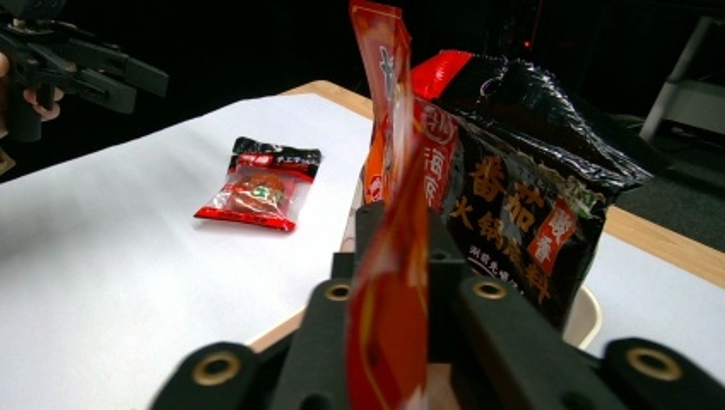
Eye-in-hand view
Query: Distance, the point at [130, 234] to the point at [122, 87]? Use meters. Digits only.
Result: 0.163
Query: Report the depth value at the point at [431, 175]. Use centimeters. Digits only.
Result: 24.3
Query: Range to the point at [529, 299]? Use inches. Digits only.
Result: 7.1
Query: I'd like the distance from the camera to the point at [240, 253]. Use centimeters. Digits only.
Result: 37.5
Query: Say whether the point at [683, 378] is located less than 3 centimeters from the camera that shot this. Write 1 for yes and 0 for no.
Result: 0
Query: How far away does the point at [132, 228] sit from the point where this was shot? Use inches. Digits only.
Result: 16.1
